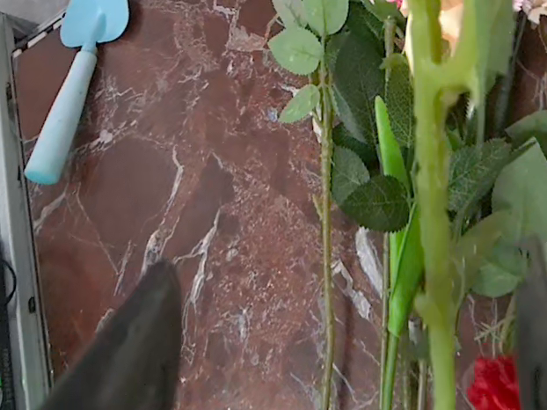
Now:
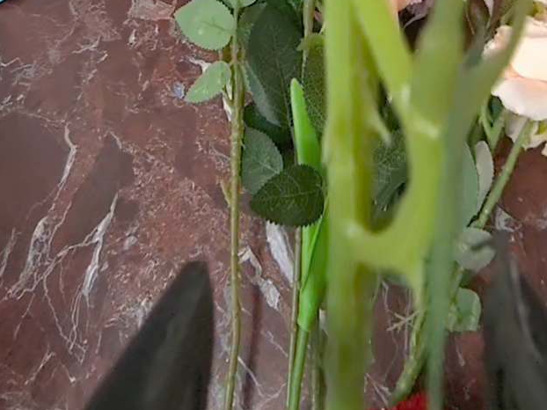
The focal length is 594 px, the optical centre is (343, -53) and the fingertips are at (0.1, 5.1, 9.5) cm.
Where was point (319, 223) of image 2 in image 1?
[406, 232]
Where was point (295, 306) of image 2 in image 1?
[385, 315]
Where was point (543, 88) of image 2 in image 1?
out of view
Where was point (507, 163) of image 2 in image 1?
out of view
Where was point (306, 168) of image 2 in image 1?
[391, 179]
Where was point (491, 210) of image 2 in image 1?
out of view
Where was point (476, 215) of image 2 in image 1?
out of view
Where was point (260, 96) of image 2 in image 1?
[347, 116]
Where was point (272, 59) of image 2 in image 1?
[357, 81]
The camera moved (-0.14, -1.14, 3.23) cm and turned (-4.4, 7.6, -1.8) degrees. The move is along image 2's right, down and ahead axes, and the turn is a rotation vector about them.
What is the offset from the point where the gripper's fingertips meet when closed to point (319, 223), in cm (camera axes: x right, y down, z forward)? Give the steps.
Match in image 1: (406, 232)
Lens distortion: small
Without the rotation = (406, 232) rotated by (4.4, -7.6, 1.8) degrees = (318, 177)
Shift in y = 177 − 223 = -46 px
Pixels from centre = 177 − (-53) = 230 px
Depth = (focal length × move down − pixels from centre × move ahead) / shift = (594 × (-1.14) − 230 × 3.23) / (-46) = (-677.16 − 742.9) / (-46) = -1420.06 / (-46) = 30.9 cm
Right of the camera ≈ -1.3 cm
Down from the camera ≈ 13.4 cm
From the fingertips = (right, down, depth) − fingertips = (-1.3, 13.4, 30.9) − (0.1, 5.1, 9.5) = (-1.4, 8.3, 21.4) cm
Between the fingers? no
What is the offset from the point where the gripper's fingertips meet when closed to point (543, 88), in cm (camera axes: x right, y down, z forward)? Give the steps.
Match in image 1: out of view, so can't triangulate
Depth ≈ 31.6 cm
Right of the camera ≈ 10.7 cm
Down from the camera ≈ 7.0 cm
From the fingertips = (right, down, depth) − fingertips = (10.7, 7.0, 31.6) − (0.1, 5.1, 9.5) = (10.6, 1.9, 22.1) cm
Between the fingers? no
